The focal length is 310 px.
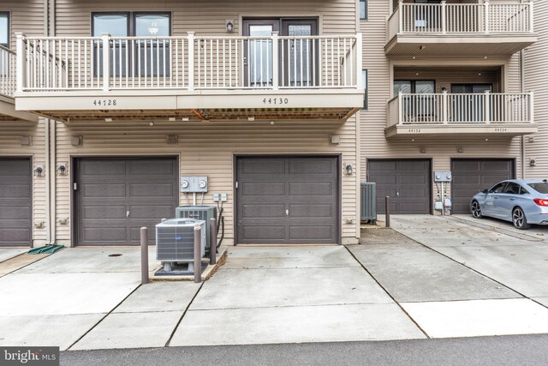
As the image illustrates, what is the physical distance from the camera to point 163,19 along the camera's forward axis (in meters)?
8.19

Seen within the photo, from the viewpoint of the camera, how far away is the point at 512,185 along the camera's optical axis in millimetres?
10141

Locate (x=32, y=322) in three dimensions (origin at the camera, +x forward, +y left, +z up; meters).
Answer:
(3.97, 3.06, -1.77)

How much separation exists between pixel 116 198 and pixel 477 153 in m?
13.1

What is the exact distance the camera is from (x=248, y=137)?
8.05 meters

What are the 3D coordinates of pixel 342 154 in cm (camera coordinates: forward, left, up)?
(804, -177, 73)

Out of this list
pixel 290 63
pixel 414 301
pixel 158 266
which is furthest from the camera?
pixel 290 63

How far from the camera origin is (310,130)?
26.2ft

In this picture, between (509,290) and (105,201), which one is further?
(105,201)

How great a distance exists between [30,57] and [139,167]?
3183 millimetres

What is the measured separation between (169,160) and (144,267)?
349cm

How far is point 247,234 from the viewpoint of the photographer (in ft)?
26.8

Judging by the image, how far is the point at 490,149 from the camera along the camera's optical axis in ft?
41.0

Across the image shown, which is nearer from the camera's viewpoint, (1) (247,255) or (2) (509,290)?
(2) (509,290)

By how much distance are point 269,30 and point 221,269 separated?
6.10 m

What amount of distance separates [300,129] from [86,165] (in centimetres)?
566

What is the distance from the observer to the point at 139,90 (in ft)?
21.0

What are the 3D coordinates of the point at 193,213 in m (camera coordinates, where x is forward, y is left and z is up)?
(6.86, 1.76, -0.68)

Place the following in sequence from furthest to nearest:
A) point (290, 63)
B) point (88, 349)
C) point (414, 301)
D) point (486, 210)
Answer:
point (486, 210) → point (290, 63) → point (414, 301) → point (88, 349)

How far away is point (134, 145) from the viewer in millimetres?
8000

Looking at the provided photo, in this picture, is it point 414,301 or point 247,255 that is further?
point 247,255

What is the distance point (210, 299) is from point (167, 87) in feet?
13.9

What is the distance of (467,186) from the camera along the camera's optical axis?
12.7 m
